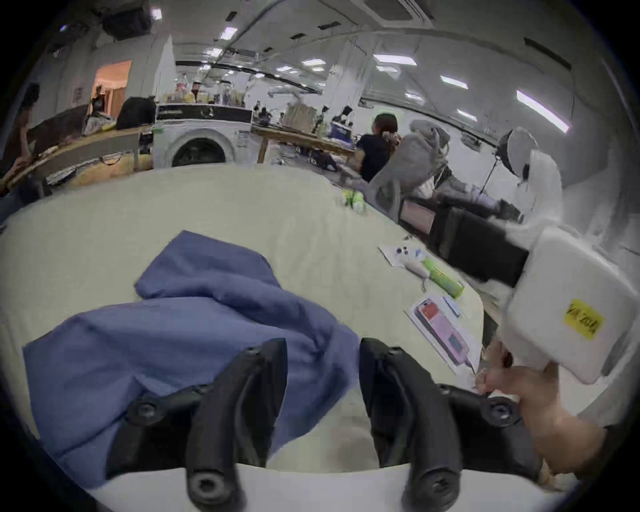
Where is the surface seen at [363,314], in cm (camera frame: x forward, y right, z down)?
(32.0, 7.6, 10.3)

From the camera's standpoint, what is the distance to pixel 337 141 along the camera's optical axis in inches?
61.84

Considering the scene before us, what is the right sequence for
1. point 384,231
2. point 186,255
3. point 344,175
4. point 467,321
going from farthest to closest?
point 344,175 > point 384,231 > point 467,321 > point 186,255

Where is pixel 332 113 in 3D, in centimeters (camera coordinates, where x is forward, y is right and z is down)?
(495.3, 37.9, -459.4)

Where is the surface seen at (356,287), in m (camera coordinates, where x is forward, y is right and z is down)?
(0.370, 0.072, 0.061)

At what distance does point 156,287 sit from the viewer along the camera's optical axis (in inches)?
8.10

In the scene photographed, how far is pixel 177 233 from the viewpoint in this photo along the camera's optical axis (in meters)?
0.31

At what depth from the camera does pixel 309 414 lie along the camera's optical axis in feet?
0.52

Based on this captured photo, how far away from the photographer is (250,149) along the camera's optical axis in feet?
3.52

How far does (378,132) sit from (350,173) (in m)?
0.50

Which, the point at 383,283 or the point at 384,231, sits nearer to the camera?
the point at 383,283

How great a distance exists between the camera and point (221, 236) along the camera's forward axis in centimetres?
34.8

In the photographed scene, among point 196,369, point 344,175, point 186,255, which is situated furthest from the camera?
point 344,175

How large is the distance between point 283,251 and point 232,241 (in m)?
0.11

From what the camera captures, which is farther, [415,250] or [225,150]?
[225,150]

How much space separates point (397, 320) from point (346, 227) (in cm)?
32.2

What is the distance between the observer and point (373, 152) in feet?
3.90

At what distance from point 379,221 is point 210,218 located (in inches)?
23.46

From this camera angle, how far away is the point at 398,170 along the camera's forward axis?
1.01m

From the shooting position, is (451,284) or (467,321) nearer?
(467,321)

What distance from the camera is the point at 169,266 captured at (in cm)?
24.2

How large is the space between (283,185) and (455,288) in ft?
2.27

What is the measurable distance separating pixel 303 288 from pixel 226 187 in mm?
439
